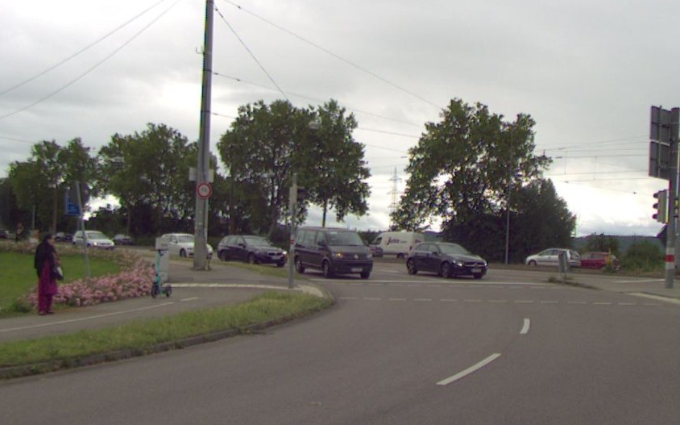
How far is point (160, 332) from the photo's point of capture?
41.1 ft

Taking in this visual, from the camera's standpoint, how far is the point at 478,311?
1861cm

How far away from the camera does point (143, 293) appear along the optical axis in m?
21.4

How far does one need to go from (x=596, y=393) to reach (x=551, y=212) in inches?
2477

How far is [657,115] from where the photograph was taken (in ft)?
93.7

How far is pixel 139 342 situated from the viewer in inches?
461

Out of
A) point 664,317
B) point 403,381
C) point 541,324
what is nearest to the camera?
point 403,381

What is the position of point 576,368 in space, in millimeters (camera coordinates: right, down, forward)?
(3079, 1965, 10424)

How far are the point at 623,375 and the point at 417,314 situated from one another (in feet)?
26.1

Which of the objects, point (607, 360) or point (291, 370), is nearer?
point (291, 370)

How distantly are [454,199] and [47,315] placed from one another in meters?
59.1

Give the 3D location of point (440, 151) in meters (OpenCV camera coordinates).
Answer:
(8.78, -5.12, 71.08)

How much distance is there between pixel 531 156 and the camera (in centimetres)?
7417

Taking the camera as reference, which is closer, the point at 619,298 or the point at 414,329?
the point at 414,329

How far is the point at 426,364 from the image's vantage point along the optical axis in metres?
10.8

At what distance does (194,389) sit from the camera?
8737mm

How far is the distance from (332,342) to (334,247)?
1836 centimetres

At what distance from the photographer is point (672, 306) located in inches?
810

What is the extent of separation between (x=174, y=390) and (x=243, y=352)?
299cm

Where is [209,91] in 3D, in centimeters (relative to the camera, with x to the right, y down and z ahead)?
(-517, -456, 3177)

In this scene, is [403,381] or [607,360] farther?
[607,360]

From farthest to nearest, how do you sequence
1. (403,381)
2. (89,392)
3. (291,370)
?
(291,370)
(403,381)
(89,392)

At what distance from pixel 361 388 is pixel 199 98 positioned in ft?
79.7
